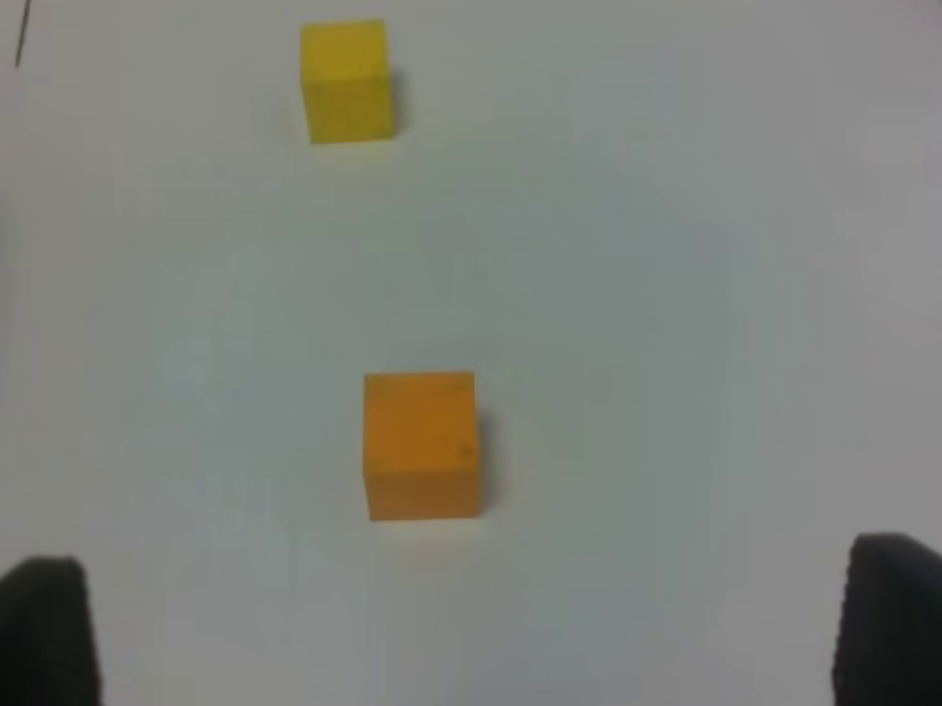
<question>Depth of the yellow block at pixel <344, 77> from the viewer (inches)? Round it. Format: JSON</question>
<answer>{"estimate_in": 19}</answer>
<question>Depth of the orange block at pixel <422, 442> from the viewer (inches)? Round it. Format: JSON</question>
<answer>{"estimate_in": 15}</answer>
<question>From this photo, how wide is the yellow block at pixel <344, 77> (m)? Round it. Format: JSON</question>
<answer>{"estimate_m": 0.04}</answer>
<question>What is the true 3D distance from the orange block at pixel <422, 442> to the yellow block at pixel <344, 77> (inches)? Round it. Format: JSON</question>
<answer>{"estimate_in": 8}</answer>
